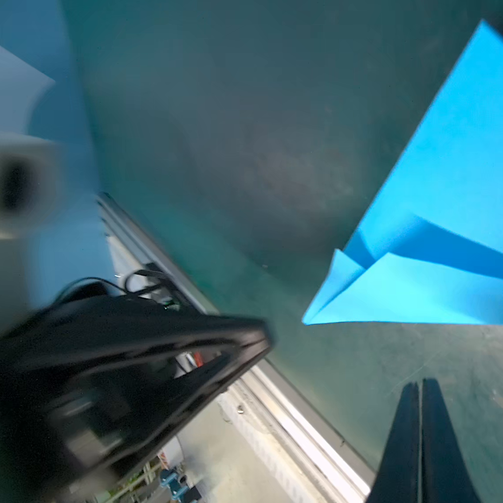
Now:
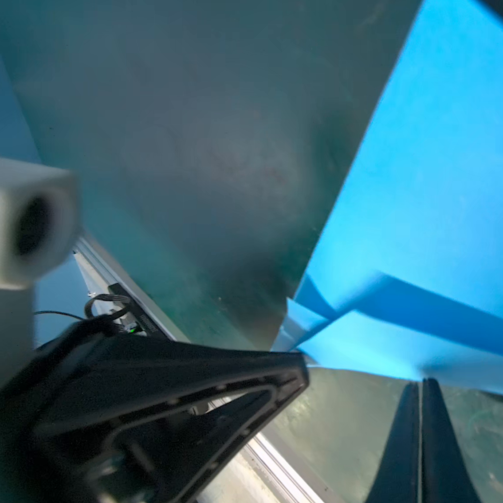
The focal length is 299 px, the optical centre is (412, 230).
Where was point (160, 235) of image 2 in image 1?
[213, 214]
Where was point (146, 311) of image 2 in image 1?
[178, 286]
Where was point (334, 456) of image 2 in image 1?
[356, 405]
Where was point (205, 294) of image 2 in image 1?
[249, 265]
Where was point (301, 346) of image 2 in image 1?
[338, 297]
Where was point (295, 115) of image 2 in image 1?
[360, 113]
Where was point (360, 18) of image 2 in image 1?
[420, 48]
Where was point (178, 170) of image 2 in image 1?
[244, 155]
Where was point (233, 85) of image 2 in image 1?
[310, 89]
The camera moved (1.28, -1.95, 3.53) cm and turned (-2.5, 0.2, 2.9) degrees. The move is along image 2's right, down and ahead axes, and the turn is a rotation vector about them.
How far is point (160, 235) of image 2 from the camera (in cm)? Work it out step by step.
Match in image 1: (213, 214)
Lens distortion: small
Corrected for the turn = (213, 214) rotated by (2.5, -0.2, -2.9) degrees = (210, 211)
Parallax in x = 210 - 160 = 50 px
Pixels from centre = 210 - 412 = -202 px
Depth = (focal length * move right - pixels from centre * move ahead) / parallax = (299 * 1.28 - (-202) * 3.53) / 50 = (382.72 - (-713.06)) / 50 = 1095.78 / 50 = 21.9 cm
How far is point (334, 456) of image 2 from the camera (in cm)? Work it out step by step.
Match in image 1: (356, 405)
Lens distortion: small, but non-square pixels can throw off triangulation
Estimated depth ~ 18.0 cm
